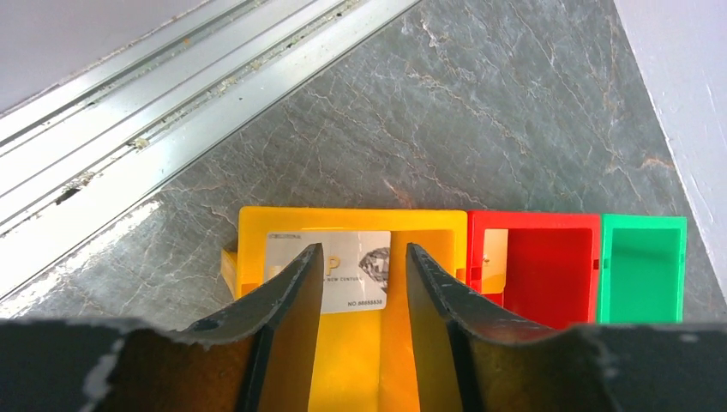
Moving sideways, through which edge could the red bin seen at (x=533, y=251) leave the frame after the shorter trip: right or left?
right

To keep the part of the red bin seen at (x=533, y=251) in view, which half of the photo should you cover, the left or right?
left

